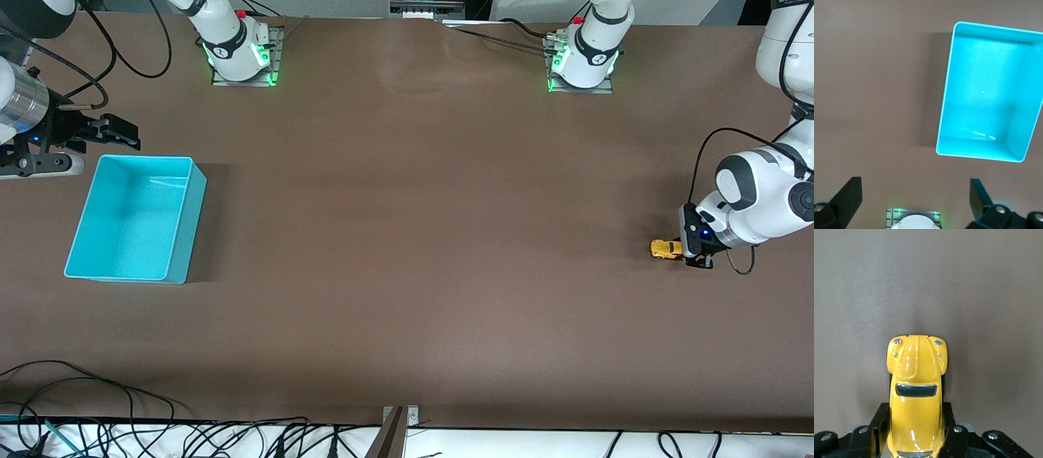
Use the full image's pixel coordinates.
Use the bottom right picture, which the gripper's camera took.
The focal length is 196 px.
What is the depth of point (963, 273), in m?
0.165
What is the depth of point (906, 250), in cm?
16.3
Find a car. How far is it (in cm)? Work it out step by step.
Position in the image: (916, 390)
Endpoints: (890, 396), (942, 396)
Size in pixels = 942 - 890 = 52 px
True size ≈ 3.7 cm
Distance from the camera = focal length * true size / size in pixels = 196 * 3.7 / 52 = 13.9 cm
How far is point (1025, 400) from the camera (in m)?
0.174
